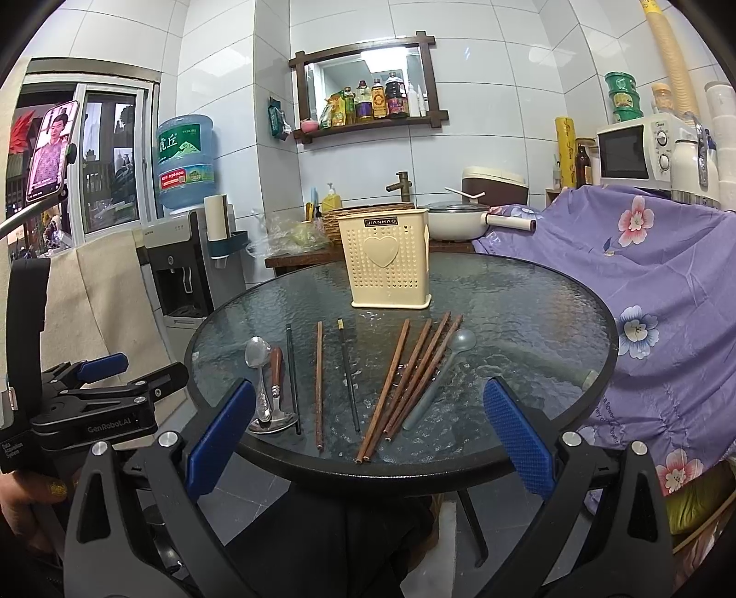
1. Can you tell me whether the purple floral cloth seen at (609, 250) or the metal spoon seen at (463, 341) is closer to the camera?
The metal spoon is closer.
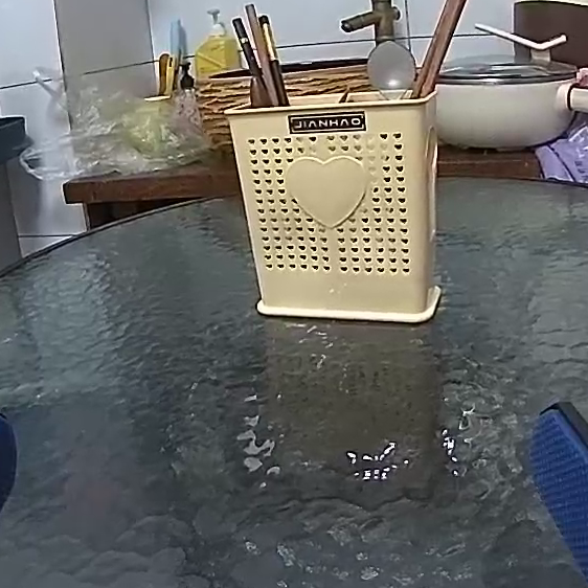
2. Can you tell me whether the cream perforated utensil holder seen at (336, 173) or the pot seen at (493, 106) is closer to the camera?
The cream perforated utensil holder is closer.
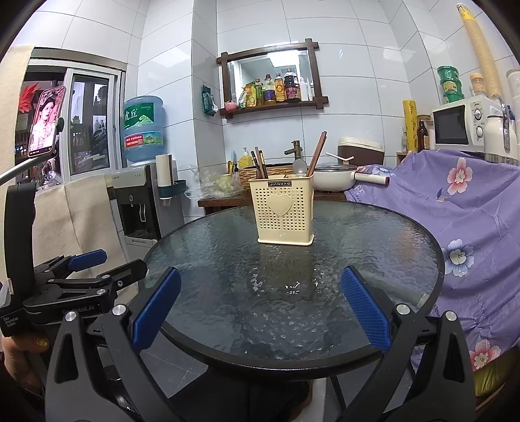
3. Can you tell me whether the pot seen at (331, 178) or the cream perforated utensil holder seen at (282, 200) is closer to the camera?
The cream perforated utensil holder is closer.
